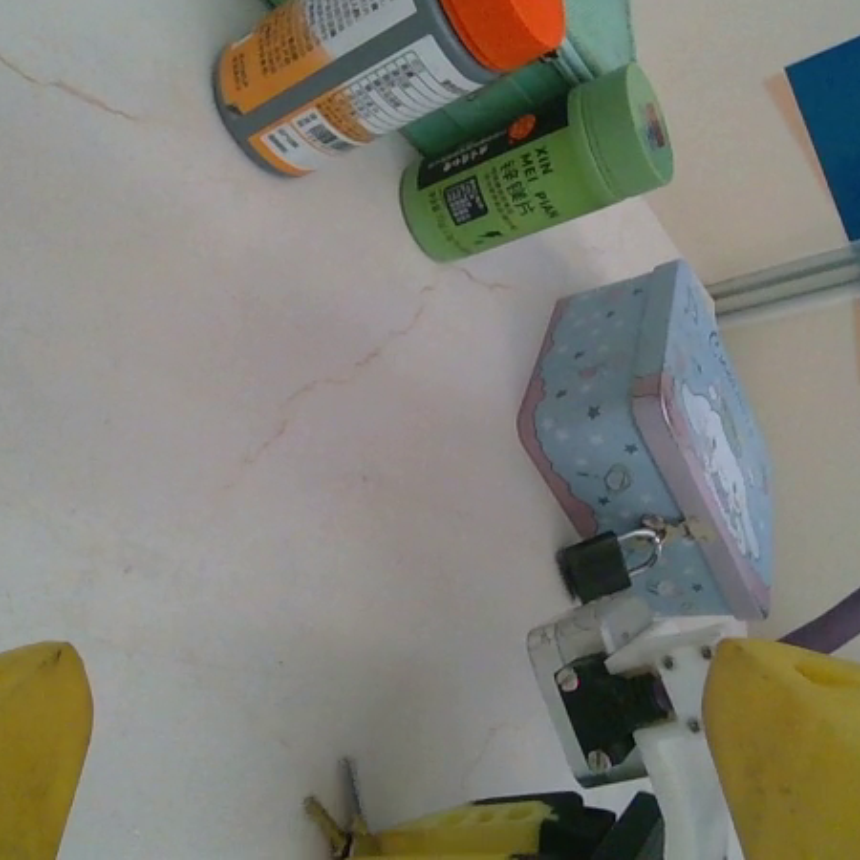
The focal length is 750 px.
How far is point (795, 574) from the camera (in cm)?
68.7
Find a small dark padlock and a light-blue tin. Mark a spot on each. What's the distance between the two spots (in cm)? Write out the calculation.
Small dark padlock: pixel (597, 572), depth ≈ 38.5 cm
Light-blue tin: pixel (639, 429), depth ≈ 35.0 cm
Offset across the image ≈ 7.6 cm
Depth offset = 38.5 - 35.0 = 3.5 cm
Total distance = √(offset across the image² + depth offset²) = √(7.6² + 3.5²) = 8.4 cm
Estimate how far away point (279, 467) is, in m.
0.249
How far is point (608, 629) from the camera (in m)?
0.180
